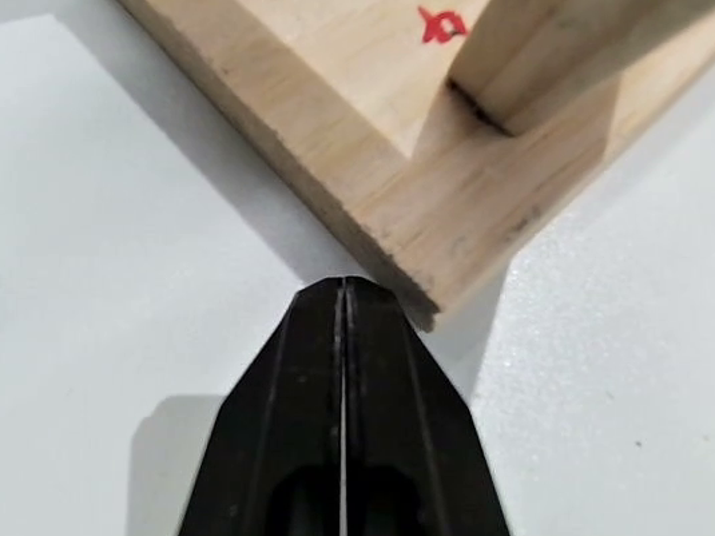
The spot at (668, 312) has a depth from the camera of 11 centimetres.
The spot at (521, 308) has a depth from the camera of 11 centimetres.
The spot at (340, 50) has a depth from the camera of 11 centimetres.
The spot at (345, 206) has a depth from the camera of 9 centimetres.
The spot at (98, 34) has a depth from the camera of 13 centimetres.
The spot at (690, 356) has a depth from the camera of 11 centimetres.
